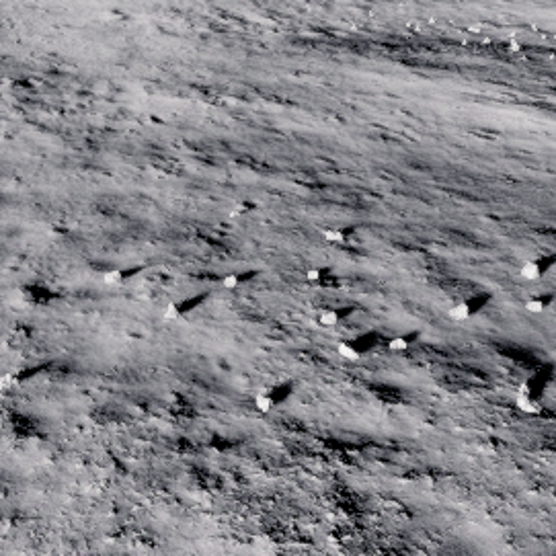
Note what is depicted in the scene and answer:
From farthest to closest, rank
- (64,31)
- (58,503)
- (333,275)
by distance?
(64,31)
(333,275)
(58,503)

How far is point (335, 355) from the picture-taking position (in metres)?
8.66

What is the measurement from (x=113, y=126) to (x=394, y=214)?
9.04 m

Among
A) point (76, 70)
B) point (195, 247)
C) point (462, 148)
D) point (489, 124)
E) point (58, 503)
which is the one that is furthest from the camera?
point (76, 70)

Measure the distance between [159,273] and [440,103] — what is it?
12.1 metres

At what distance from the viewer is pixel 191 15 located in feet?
113

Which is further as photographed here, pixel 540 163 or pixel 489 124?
pixel 489 124

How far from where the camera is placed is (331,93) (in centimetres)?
2143

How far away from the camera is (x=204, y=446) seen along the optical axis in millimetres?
7309

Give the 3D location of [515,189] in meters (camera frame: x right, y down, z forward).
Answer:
(4.97, -1.83, 13.66)

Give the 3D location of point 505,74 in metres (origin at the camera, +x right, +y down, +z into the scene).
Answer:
(7.86, -6.82, 23.22)

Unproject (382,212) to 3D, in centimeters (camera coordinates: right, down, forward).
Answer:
(206, -121, 1297)

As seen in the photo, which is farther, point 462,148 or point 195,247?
point 462,148

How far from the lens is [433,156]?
51.7 ft

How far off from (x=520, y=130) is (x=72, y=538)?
15.2 m

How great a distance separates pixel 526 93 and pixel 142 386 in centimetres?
1709

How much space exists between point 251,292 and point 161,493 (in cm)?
432

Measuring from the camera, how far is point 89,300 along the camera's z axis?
10.7 metres

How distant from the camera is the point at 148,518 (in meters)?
6.42

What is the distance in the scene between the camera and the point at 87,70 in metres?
24.9

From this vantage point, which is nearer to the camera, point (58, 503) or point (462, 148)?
point (58, 503)

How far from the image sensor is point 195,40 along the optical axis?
29.7 meters

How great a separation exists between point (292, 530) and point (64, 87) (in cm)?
1954
